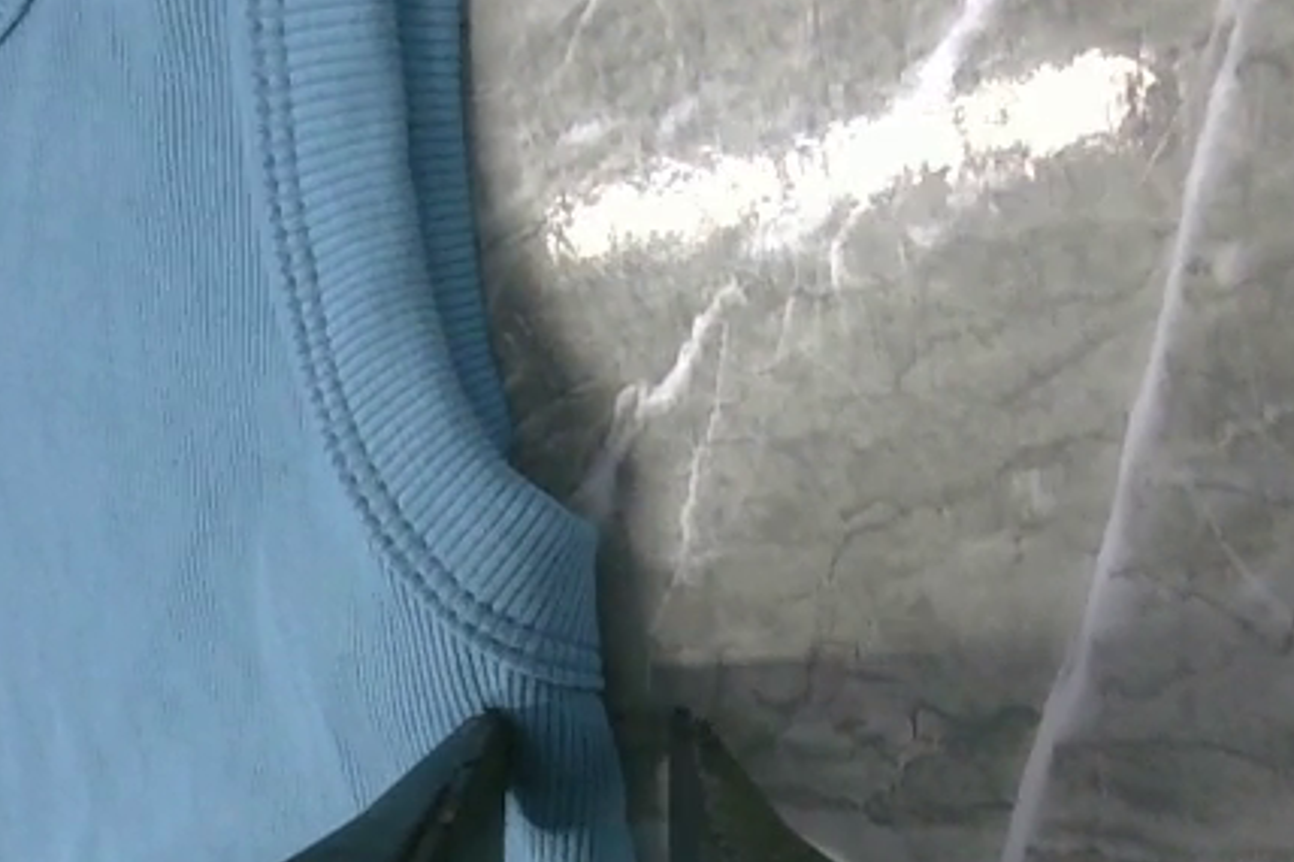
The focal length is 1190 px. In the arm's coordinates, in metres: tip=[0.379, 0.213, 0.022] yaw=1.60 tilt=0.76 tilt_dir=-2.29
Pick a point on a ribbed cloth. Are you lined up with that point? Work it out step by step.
Ribbed cloth: pixel (52, 198)
Spot straight below the gripper: (600, 735)
Offset right in the image ≈ -0.108 m
Offset up in the image ≈ 0.061 m
Image right, in the arm's axes = (cos(yaw), sin(yaw)) = (cos(1.60), sin(1.60)) = (-0.029, 1.000)
Image up, in the arm's axes = (-sin(yaw), cos(yaw)) = (-1.000, -0.029)
Move = offset right · image right + offset up · image up = -0.108 · (-0.029, 1.000) + 0.061 · (-1.000, -0.029) = (-0.058, -0.110) m
New position = tip + move = (0.379, 0.213) + (-0.058, -0.110) = (0.321, 0.103) m
Length of the move = √((-0.058)² + (-0.110)²) = 0.124 m
Lined up (within 0.02 m)? 0.124 ≥ 0.02, so no
